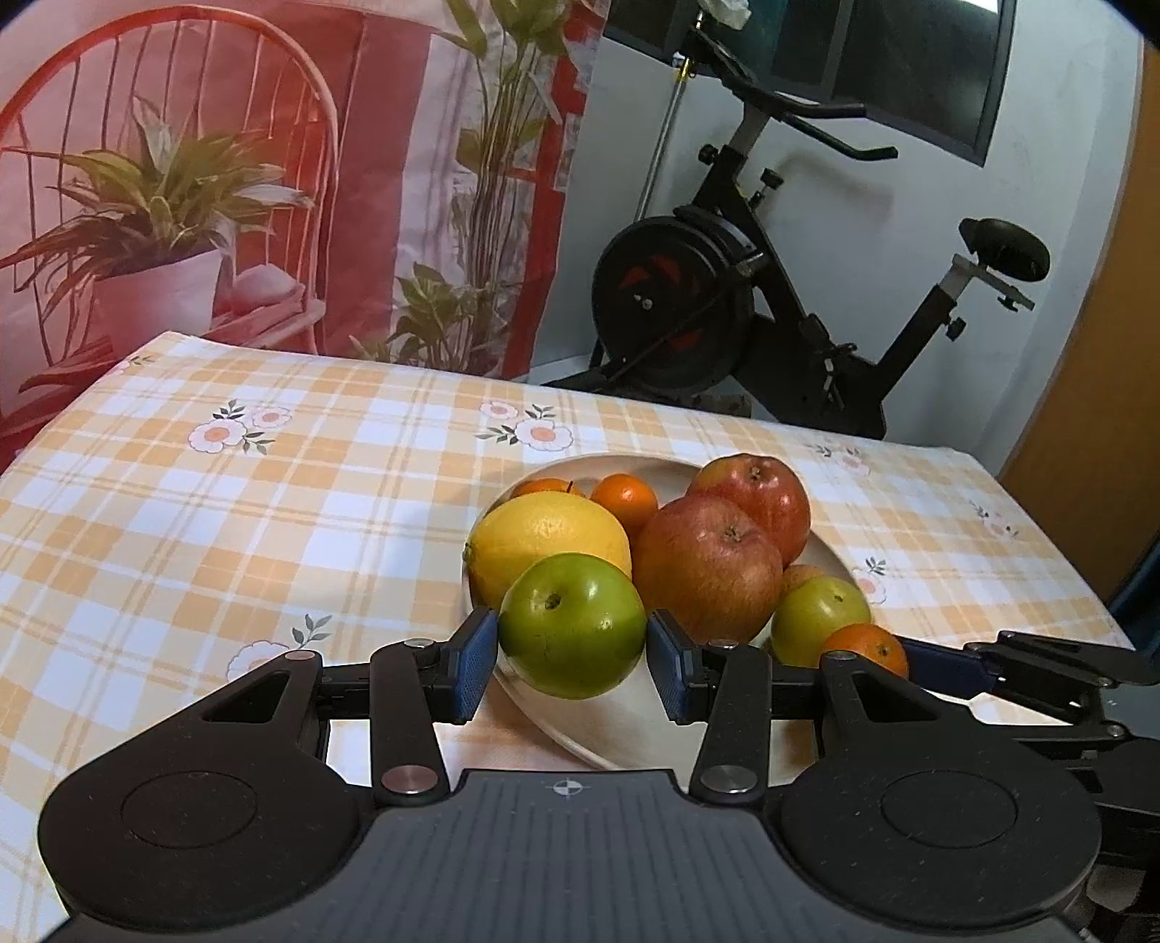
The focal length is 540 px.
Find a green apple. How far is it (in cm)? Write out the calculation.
Location: (573, 620)
Opposite edges: (522, 574), (624, 677)
Apparent size = sqrt((624 - 522)**2 + (677 - 574)**2) = 145 px
True size ~ 4.0 cm
Distance = focal length * true size / apparent size = 540 * 4.0 / 145 = 14.9 cm
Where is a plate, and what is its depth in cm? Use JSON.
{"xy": [622, 728], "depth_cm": 19.2}
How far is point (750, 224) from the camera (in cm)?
109.4
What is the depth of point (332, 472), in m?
0.282
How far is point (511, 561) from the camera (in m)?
0.195
